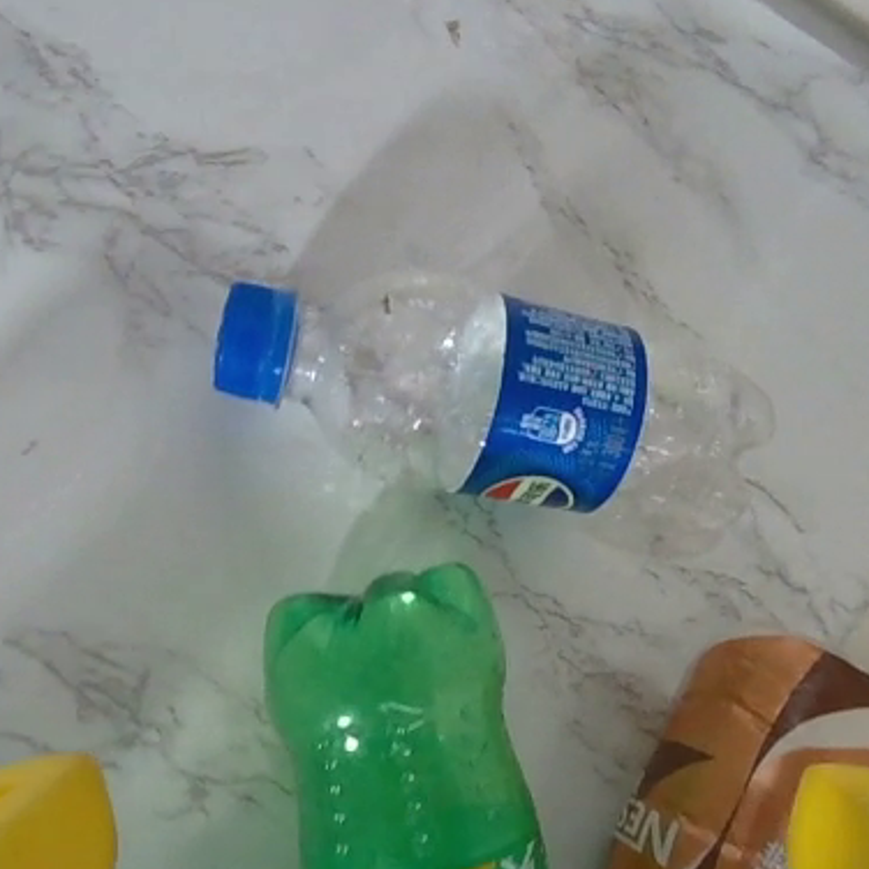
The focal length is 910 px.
**Question:** Splitting the image with a vertical line between the green bottle at column 412, row 833 and the brown bottle at column 724, row 853, is the brown bottle at column 724, row 853 in the left or right part?
[A] left
[B] right
**Answer:** [B] right

**Question:** If the photo were rotated 180 degrees, which side would the brown bottle at column 724, row 853 end up on, right or left?
[A] left
[B] right
**Answer:** [A] left

